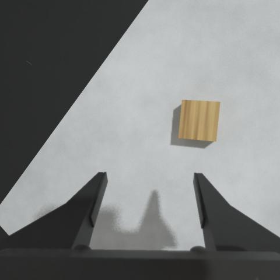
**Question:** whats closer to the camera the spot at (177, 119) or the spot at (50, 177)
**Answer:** spot at (177, 119)

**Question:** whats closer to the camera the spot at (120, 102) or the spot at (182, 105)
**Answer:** spot at (182, 105)

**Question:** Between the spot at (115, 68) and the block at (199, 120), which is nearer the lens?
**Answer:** block at (199, 120)

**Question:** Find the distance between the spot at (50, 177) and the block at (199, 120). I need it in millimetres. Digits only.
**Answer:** 165

